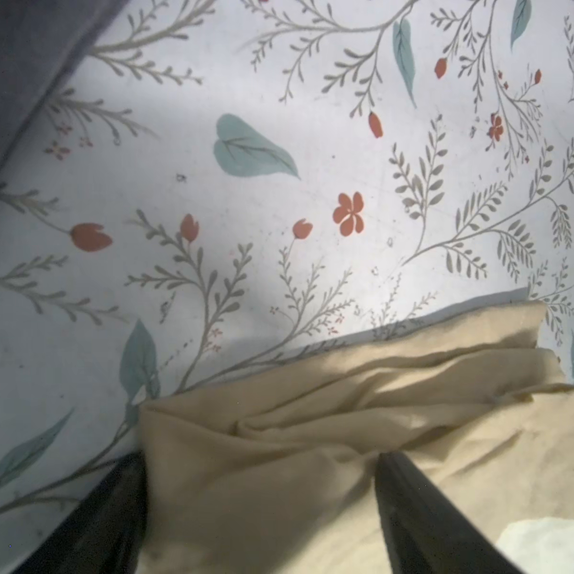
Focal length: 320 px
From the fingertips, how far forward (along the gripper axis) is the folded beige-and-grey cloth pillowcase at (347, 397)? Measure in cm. About 3.1 cm.
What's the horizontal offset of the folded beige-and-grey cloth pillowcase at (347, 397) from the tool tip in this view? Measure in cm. Right by 3.4 cm.
